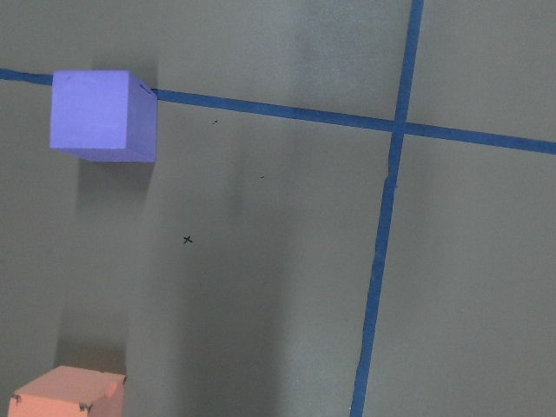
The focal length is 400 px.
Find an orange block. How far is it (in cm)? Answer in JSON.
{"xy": [68, 391], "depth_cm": 30.1}
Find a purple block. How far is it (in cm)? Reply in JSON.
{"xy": [102, 116], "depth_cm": 29.8}
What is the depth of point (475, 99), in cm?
34.0
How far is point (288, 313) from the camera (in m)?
0.340
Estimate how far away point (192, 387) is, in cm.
34.2
